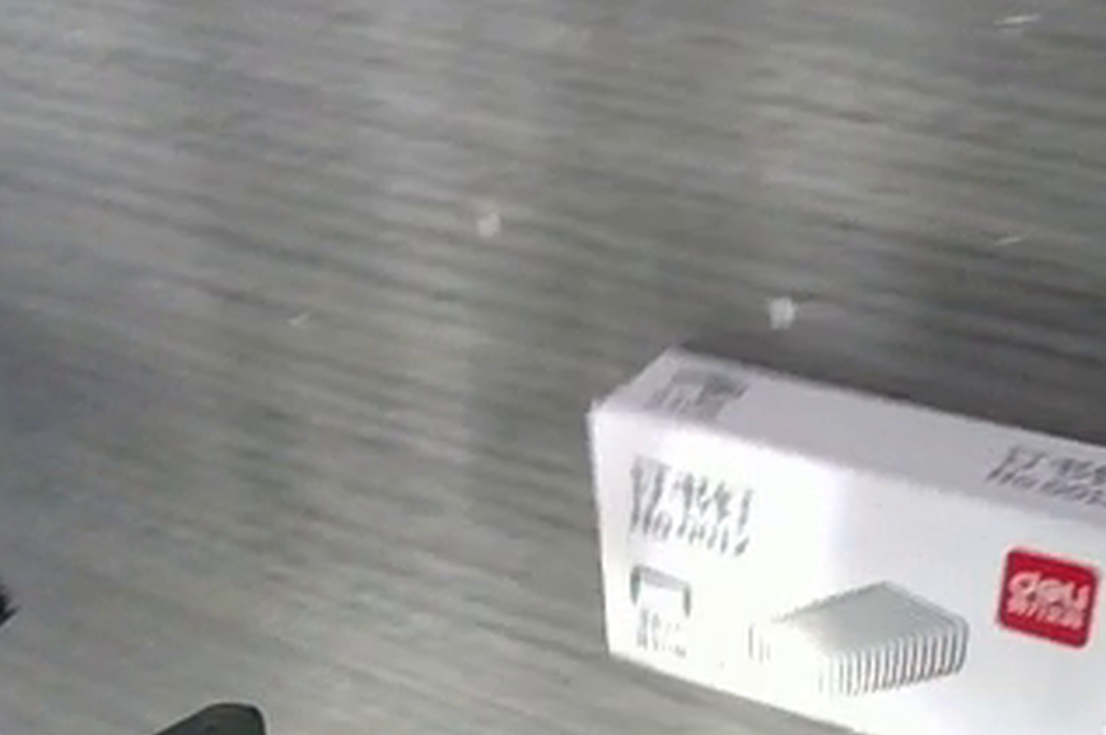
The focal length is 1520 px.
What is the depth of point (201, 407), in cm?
19.8
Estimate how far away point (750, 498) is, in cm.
14.4
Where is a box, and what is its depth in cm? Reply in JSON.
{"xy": [883, 561], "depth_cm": 14.1}
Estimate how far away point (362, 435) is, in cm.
18.7
